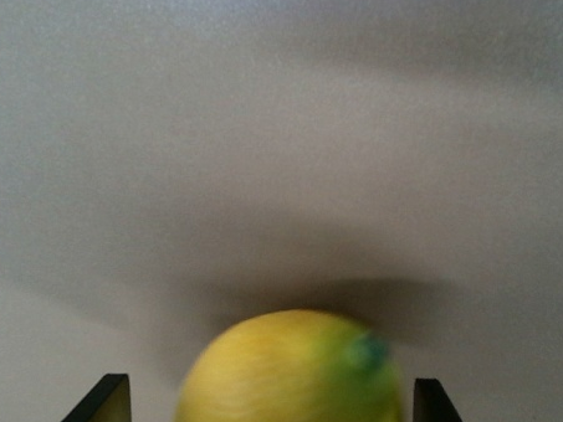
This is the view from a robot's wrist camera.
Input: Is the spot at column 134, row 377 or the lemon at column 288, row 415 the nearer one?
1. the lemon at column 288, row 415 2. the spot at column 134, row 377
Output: 1
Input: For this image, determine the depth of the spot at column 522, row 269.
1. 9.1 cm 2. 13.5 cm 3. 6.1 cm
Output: 2
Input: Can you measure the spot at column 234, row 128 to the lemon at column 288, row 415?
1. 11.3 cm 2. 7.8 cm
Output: 2
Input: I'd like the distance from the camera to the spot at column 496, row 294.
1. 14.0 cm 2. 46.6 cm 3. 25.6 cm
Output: 1
